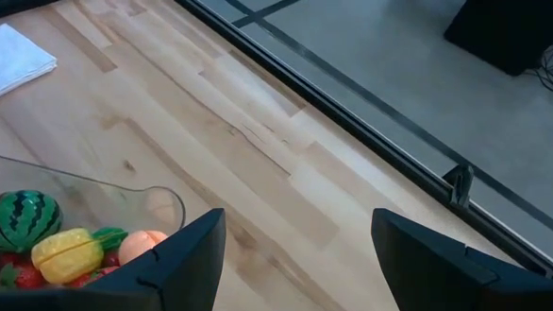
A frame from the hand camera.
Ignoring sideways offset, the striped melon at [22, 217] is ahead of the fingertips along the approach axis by 0.152 m.
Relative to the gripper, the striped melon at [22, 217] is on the left.
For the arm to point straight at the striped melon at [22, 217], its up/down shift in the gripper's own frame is 0.085 m down.
